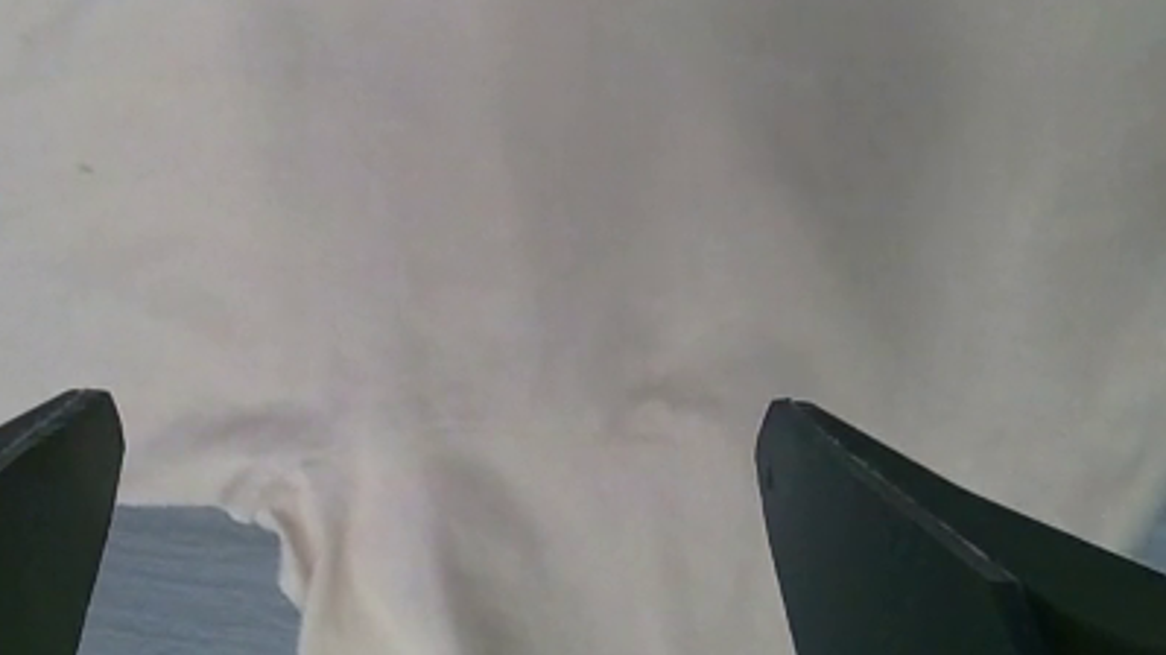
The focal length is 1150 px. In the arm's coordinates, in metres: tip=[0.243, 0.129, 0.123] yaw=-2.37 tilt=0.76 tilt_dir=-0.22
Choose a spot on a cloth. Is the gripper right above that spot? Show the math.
Cloth: pixel (457, 39)
Going straight down, the gripper lands at: (673, 253)
Offset right in the picture ≈ -0.051 m
Offset up in the picture ≈ 0.042 m
Picture right, in the arm's axes = (cos(yaw), sin(yaw)) = (cos(-2.37), sin(-2.37)) = (-0.717, -0.697)
Picture up, in the arm's axes = (-sin(yaw), cos(yaw)) = (0.697, -0.717)
Move = offset right × picture right + offset up × picture up = -0.051 × (-0.717, -0.697) + 0.042 × (0.697, -0.717) = (0.066, 0.005) m
New position = tip + move = (0.243, 0.129) + (0.066, 0.005) = (0.309, 0.134) m
Distance to move = √(0.066² + 0.005²) = 0.066 m
Lined up (within 0.02 m)? 0.066 ≥ 0.02, so no
